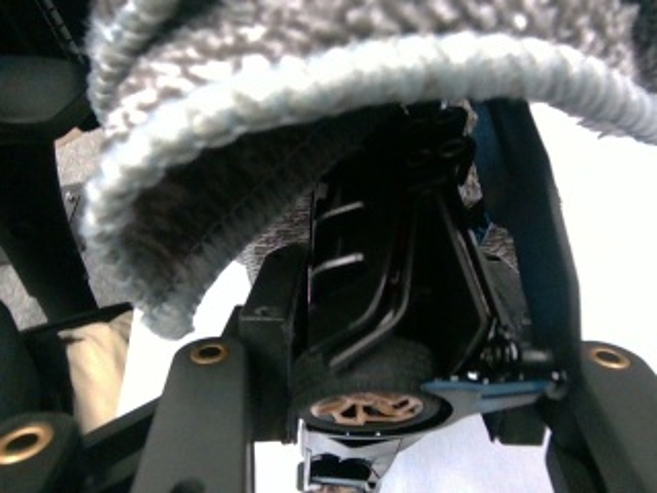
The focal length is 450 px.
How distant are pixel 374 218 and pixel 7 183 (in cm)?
42.6

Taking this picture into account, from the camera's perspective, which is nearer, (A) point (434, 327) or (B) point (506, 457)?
(A) point (434, 327)

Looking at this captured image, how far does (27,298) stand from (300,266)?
50.81 inches

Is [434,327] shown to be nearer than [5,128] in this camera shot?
Yes

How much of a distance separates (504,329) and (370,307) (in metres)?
0.020

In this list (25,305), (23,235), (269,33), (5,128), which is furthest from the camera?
(25,305)

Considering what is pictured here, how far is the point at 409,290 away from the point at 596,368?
0.094ft

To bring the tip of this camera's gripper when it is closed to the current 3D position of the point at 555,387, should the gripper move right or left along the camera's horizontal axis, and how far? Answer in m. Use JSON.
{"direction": "right", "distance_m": 0.022}

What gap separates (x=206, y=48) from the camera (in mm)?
58

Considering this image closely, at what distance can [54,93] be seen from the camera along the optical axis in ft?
1.096

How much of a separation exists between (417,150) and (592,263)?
0.632 feet

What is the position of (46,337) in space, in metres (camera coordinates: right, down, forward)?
(-0.222, 0.072, 0.353)

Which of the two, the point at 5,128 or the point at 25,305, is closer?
the point at 5,128

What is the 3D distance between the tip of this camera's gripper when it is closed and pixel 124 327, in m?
0.297

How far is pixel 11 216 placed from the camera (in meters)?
0.411

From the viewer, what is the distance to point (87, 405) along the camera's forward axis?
30.4 cm

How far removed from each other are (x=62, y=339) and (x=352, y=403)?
0.348 m

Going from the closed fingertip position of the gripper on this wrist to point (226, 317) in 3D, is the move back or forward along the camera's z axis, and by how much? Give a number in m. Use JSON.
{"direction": "forward", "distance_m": 0.111}

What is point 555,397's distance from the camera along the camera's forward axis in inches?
2.56

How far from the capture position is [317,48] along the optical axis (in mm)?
57

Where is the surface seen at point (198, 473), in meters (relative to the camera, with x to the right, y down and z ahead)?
(-0.014, 0.024, 0.048)

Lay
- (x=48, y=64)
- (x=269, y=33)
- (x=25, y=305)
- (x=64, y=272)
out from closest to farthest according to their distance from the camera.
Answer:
1. (x=269, y=33)
2. (x=48, y=64)
3. (x=64, y=272)
4. (x=25, y=305)

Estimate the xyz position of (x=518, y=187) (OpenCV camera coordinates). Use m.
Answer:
(0.027, -0.008, 0.063)

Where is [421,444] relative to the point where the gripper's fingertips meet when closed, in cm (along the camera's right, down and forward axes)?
(2.6, 7.1, 6.1)

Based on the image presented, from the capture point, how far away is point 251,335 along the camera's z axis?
73mm

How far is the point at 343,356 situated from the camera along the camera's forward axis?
2.72 inches

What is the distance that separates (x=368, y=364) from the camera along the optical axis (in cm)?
6.9
